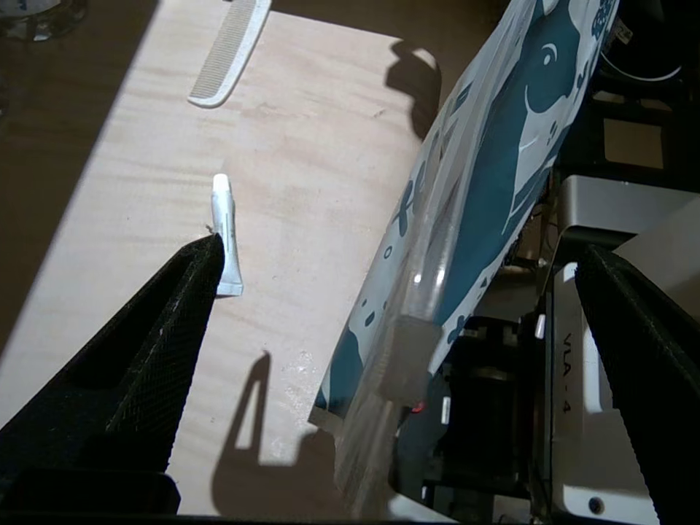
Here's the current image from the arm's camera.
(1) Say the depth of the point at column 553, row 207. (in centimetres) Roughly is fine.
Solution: 43 centimetres
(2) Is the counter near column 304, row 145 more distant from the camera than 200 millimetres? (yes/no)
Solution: Yes
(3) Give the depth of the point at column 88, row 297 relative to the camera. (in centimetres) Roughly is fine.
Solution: 26 centimetres
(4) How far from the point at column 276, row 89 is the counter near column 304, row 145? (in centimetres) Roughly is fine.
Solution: 5 centimetres
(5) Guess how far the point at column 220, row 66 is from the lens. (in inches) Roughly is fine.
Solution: 13 inches
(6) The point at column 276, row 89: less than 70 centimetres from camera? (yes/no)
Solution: Yes
